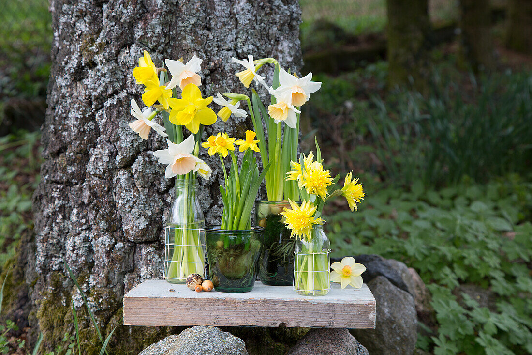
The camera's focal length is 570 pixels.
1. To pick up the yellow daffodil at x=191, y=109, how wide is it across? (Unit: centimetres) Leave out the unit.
9
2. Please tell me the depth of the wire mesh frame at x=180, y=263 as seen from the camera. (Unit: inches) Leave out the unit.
40
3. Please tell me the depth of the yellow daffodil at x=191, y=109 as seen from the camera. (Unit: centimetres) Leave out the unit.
92
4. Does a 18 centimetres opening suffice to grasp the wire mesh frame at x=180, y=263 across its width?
Yes.
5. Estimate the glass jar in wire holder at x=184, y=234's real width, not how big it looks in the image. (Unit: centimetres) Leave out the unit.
7
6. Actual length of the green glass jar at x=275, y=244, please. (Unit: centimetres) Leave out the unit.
15
